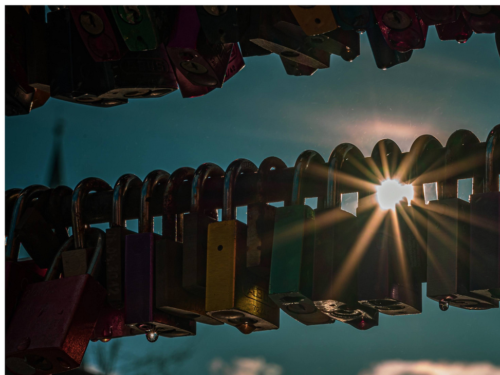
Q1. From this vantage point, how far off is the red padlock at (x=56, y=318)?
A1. Relative to the camera, the red padlock at (x=56, y=318) sits at a depth of 61.6 cm.

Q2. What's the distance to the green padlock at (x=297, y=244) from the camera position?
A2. The camera sees the green padlock at (x=297, y=244) at a depth of 59.8 cm.

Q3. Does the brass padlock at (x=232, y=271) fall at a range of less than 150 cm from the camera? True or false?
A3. True

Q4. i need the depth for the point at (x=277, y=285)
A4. The distance from the camera to the point at (x=277, y=285) is 59.3 cm.

